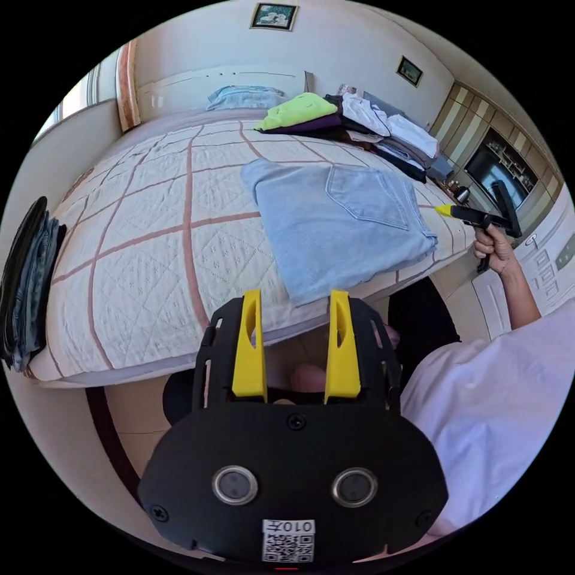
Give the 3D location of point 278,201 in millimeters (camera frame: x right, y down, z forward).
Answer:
(-19, -152, 250)

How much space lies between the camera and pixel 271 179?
26.0cm

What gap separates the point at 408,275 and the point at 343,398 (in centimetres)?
45.9

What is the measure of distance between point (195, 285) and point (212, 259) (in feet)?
0.153

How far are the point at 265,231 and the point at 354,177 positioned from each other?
0.254 metres

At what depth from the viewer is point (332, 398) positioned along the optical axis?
0.062 m

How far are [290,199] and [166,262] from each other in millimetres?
222

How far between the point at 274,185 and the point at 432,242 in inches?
15.05

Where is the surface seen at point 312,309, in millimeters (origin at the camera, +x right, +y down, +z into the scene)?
(40, 26, 292)

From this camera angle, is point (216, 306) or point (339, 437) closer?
point (339, 437)

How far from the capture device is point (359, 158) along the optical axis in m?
0.558

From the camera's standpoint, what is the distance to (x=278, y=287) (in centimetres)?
25.5

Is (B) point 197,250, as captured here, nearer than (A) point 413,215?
Yes

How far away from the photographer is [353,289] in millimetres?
313

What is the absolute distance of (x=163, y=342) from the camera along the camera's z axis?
207 millimetres

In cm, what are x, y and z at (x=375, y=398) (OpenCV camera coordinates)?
(3.6, 4.3, 5.7)

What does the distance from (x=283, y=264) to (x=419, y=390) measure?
0.372 metres

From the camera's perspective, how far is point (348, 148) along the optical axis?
2.006ft

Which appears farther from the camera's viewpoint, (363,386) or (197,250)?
(197,250)

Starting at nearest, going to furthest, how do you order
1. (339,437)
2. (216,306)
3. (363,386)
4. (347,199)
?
1. (339,437)
2. (363,386)
3. (216,306)
4. (347,199)

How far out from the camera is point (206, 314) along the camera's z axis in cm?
22.2

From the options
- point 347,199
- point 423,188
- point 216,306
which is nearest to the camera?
point 216,306

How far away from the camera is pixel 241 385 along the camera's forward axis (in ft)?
0.209
